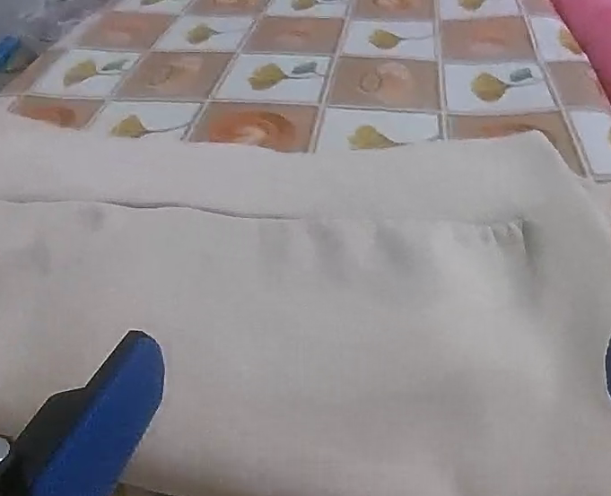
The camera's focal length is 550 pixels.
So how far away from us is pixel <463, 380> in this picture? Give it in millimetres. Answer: Close to 221 millimetres.
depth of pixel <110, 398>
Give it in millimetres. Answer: The depth is 96 millimetres.
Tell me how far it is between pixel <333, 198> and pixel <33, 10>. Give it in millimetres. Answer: Roughly 1802 millimetres.
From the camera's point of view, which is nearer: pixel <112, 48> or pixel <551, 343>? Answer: Pixel <551, 343> sits closer.
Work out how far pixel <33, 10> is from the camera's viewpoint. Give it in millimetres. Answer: Estimated at 1612 millimetres.
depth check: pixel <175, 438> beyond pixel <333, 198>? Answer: no
